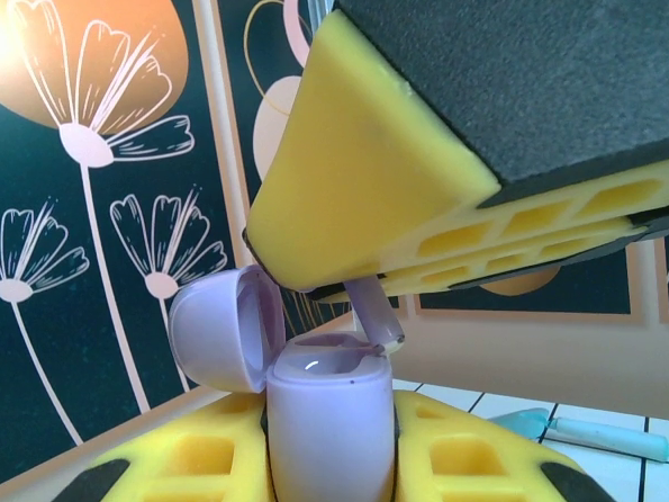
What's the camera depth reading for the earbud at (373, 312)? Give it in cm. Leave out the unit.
7.7
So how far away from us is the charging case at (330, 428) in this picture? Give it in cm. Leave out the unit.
6.2
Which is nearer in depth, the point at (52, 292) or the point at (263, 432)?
point at (263, 432)
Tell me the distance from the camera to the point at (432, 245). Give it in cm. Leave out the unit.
6.7
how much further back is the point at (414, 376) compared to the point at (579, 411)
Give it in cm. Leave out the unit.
22.9
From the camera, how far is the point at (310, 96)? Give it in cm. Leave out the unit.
6.4
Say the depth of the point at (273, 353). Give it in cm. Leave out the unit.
8.3
